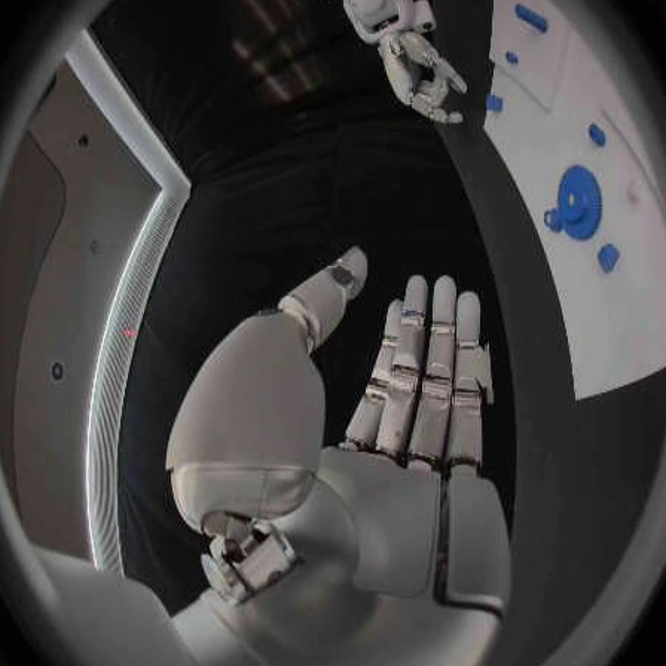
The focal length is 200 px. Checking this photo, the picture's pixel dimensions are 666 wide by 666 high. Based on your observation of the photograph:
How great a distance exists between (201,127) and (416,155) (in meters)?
1.52

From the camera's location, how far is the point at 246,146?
121.6cm

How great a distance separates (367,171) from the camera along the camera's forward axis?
842mm

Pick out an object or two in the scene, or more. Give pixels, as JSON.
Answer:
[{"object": "board", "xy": [628, 295]}]

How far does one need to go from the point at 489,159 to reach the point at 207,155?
1.88 metres

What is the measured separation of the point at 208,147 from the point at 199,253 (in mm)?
869

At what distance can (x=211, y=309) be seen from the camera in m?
0.82

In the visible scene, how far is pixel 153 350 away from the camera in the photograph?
0.86m

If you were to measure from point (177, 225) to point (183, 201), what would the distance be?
0.786 feet

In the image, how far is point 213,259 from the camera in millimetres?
938

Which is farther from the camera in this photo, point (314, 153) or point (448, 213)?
point (314, 153)

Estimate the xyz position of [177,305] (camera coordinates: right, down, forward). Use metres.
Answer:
(-0.839, -0.119, 0.910)

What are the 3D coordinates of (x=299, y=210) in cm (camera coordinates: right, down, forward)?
(-15.4, -45.2, 86.8)

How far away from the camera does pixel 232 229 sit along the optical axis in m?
0.97

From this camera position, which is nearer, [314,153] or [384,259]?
[384,259]

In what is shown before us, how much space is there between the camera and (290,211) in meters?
0.88

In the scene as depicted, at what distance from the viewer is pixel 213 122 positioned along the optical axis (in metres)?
1.03
